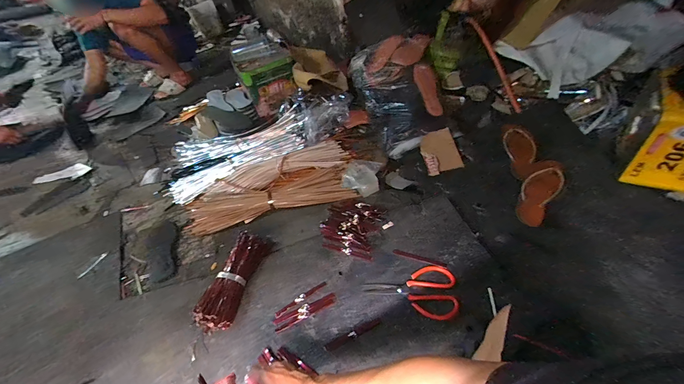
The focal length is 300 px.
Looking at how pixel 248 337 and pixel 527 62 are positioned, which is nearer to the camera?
pixel 248 337

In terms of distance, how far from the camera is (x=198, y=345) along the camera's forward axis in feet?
2.31

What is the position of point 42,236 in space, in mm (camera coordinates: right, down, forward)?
(-1063, 158, 1054)

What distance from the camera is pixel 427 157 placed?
1.02 metres

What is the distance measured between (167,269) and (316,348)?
52.5 centimetres

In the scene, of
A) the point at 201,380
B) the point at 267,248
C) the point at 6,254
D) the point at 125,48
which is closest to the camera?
the point at 201,380

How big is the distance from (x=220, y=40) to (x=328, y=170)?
166.5 cm

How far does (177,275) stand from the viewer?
2.857 feet

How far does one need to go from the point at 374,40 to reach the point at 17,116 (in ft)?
6.44

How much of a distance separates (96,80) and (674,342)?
243.8cm

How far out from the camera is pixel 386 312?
69.7 centimetres

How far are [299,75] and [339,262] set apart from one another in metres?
0.77

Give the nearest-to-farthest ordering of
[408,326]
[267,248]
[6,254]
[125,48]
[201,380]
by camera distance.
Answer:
[201,380] < [408,326] < [267,248] < [6,254] < [125,48]

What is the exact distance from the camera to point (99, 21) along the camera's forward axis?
1428 mm

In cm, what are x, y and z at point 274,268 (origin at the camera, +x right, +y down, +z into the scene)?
(-18.2, 20.6, 79.5)

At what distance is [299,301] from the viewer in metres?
0.74

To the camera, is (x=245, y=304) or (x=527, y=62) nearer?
(x=245, y=304)

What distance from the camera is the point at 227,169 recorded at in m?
1.09

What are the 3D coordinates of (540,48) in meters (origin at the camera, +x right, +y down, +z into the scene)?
(0.725, -0.525, 1.082)

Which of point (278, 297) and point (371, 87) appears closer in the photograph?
point (278, 297)

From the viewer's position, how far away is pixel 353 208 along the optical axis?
0.91 meters

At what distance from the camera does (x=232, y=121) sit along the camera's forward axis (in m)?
1.36

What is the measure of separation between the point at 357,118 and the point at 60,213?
1.20 metres
